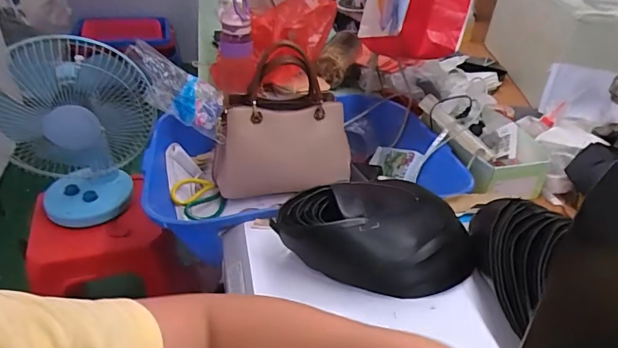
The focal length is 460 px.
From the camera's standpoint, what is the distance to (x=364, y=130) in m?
1.124

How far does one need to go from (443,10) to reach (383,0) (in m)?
0.165

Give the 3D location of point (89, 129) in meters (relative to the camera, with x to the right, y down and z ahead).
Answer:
(-0.455, -0.092, 0.946)

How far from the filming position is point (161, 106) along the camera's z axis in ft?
3.455

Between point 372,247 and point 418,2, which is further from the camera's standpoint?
point 418,2

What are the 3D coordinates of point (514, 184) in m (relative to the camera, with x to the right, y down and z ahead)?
(0.418, 0.021, 0.930)

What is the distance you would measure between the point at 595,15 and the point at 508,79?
330mm

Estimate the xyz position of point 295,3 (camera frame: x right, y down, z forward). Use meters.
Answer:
(-0.032, -0.417, 1.116)

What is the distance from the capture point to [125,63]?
95.6 centimetres

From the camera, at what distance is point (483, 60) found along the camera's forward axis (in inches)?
60.22

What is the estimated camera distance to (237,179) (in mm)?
955

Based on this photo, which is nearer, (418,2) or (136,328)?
(136,328)

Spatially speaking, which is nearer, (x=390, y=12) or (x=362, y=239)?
(x=362, y=239)

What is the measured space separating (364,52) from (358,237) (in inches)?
34.58

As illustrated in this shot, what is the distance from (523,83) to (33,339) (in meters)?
1.675

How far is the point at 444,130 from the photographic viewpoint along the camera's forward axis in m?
1.031

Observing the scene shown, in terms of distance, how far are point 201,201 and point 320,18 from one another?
0.545m

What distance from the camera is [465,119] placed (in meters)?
1.085

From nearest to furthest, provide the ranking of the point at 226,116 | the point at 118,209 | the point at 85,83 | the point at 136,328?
the point at 136,328 < the point at 226,116 < the point at 85,83 < the point at 118,209

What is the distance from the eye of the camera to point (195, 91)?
1.000 m

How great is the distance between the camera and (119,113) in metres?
1.011

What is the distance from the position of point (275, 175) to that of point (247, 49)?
32.0 centimetres

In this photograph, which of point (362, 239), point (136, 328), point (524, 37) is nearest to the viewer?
point (136, 328)
